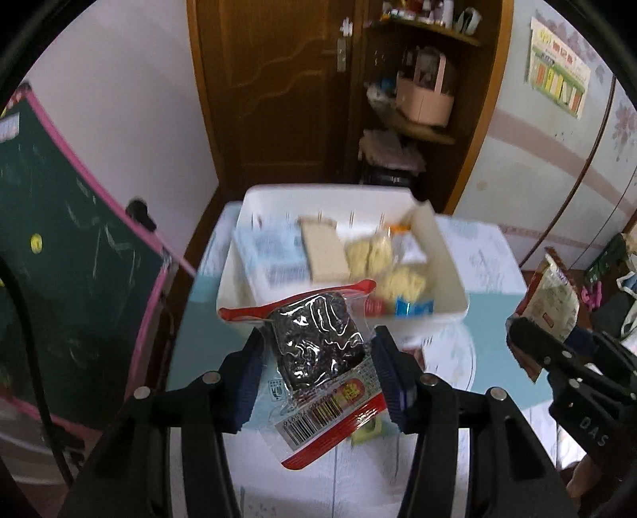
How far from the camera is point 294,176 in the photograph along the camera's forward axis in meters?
1.551

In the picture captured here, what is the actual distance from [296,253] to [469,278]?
0.328 m

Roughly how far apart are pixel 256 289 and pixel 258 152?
139.2 centimetres

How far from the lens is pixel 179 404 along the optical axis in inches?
2.37

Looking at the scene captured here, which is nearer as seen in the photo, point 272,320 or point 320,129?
point 272,320

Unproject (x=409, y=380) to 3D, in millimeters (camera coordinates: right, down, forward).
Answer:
(30, 36, 71)

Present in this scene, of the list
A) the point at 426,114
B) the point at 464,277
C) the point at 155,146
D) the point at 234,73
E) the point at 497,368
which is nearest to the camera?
the point at 497,368

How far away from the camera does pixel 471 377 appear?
294 millimetres

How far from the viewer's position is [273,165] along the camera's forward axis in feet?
4.870

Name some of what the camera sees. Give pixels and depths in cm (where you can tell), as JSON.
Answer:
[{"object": "green chalkboard", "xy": [60, 279]}, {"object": "Lipo packet", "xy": [557, 299]}, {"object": "white bin", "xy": [446, 255], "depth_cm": 32.8}]

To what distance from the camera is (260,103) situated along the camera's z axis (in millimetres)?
1129

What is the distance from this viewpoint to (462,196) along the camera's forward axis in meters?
0.854

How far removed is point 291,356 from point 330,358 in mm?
18

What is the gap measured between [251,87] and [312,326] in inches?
56.61

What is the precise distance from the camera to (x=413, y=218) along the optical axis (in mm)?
436

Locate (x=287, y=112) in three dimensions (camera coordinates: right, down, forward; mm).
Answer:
(-167, -901, 1190)

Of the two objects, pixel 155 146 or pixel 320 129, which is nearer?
pixel 155 146

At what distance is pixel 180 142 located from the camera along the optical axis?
98.3cm
